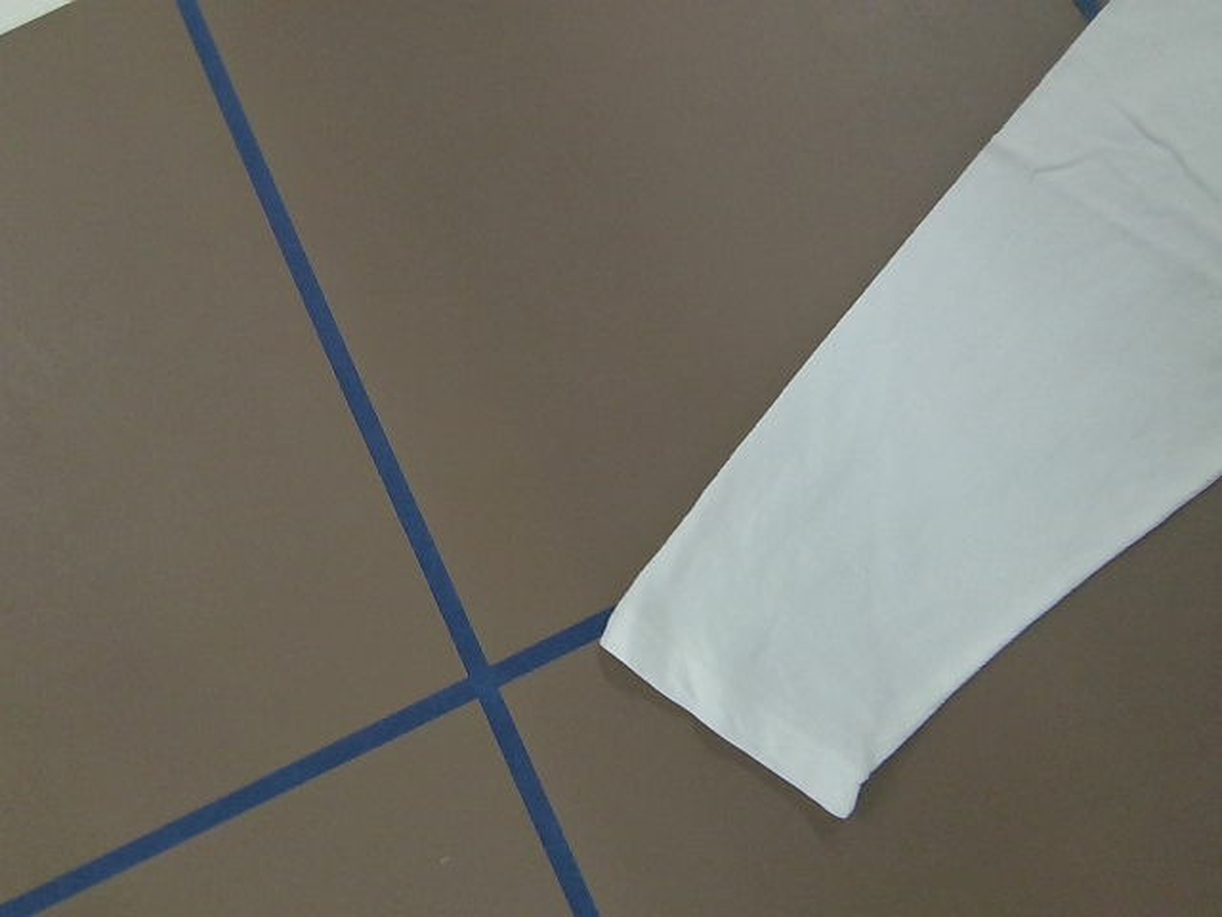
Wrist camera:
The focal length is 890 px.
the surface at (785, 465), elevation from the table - 0.00 m
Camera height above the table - 0.40 m
